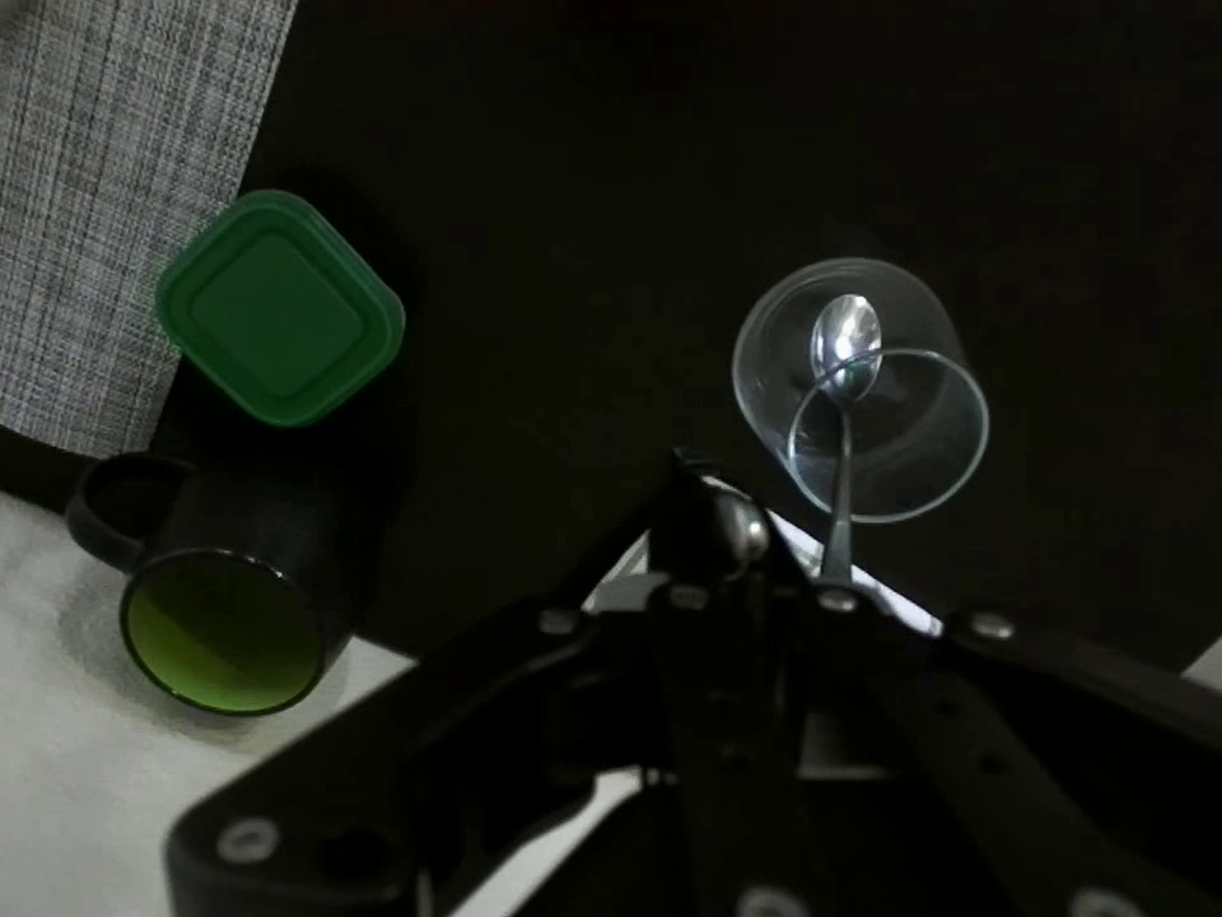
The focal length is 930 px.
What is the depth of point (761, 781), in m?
0.086
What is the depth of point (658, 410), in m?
0.450
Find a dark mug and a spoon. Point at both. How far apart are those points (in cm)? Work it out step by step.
Dark mug: at (238, 539), depth: about 37.7 cm
Spoon: at (849, 322), depth: about 40.1 cm
Offset in the image plane: about 27.1 cm
Depth offset = 40.1 - 37.7 = 2.4 cm
Distance = sqrt(offset in the image plane^2 + depth offset^2) = sqrt(27.1^2 + 2.4^2) = 27.2 cm
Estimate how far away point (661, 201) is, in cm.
40.2
